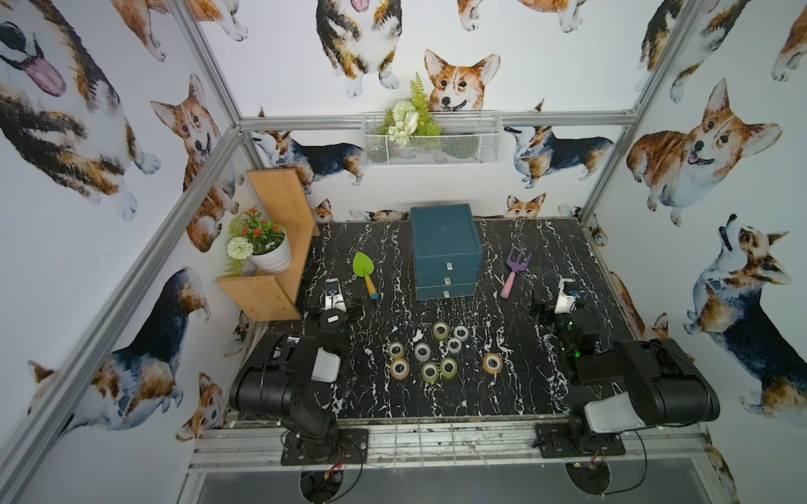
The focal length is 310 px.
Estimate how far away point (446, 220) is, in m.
0.93
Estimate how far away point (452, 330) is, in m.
0.95
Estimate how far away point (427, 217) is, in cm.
93.6
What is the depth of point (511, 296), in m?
1.02
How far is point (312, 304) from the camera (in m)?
0.83
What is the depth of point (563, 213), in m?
1.27
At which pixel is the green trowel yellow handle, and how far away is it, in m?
(362, 266), 1.100 m
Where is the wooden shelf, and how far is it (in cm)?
(290, 203), 107.3 cm
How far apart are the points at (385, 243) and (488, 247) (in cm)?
38.0
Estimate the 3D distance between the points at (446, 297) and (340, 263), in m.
0.40
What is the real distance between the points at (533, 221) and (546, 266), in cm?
22.3
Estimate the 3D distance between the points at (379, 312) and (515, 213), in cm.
67.7
